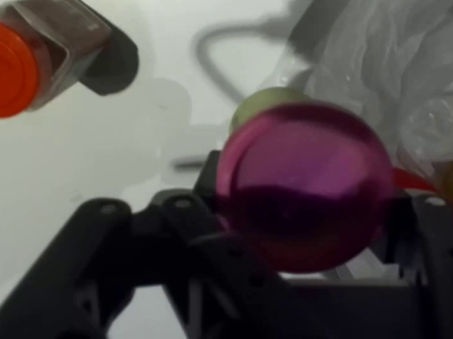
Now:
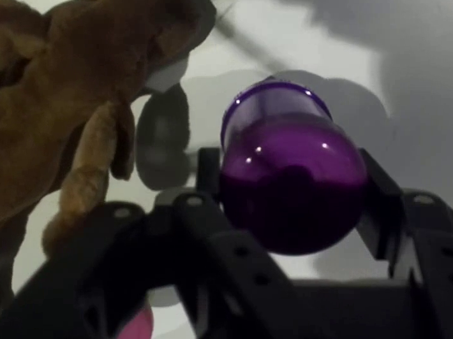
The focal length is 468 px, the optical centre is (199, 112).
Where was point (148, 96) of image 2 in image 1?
out of view
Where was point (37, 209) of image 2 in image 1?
out of view
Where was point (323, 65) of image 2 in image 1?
out of view
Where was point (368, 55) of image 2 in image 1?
out of view
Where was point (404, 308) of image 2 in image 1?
on the gripper
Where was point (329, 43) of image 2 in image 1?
out of view
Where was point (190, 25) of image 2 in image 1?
out of view
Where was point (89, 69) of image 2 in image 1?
out of view
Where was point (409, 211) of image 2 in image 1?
on the gripper
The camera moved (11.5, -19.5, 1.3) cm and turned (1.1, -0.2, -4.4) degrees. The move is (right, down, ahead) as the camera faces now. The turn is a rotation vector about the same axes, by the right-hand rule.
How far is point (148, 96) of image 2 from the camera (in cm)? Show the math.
Same point in image 1: out of view, so can't triangulate
Estimated depth ≈ 23.1 cm
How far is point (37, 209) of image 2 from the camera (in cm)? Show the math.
Same point in image 1: out of view, so can't triangulate
Estimated depth ≈ 25.7 cm
